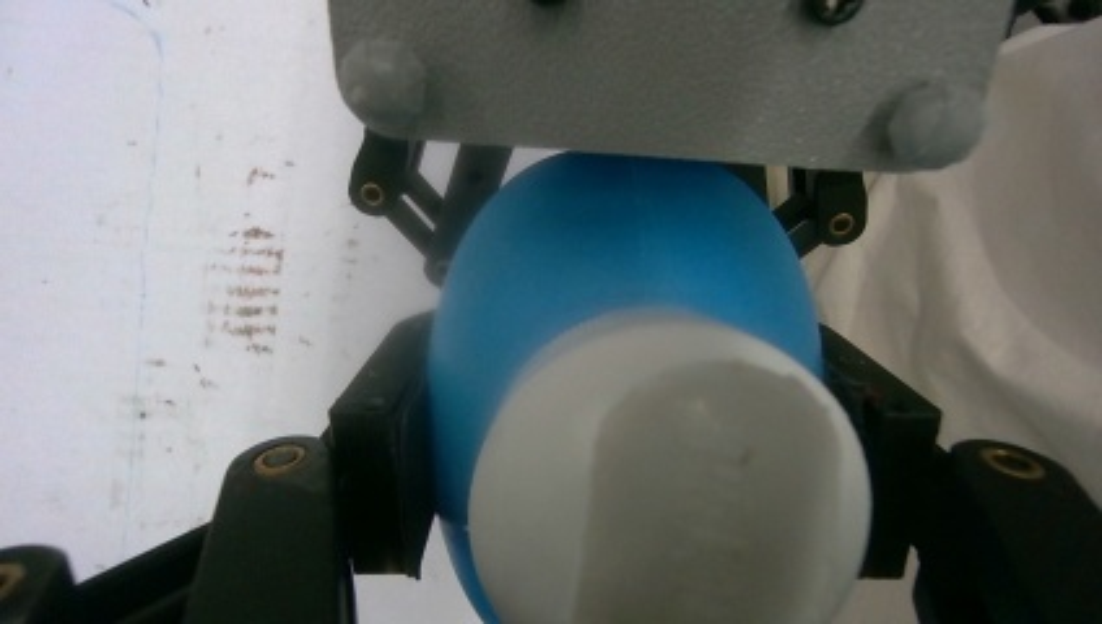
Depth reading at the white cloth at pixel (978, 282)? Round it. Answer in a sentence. The photo places the white cloth at pixel (978, 282) at a depth of 35 centimetres.
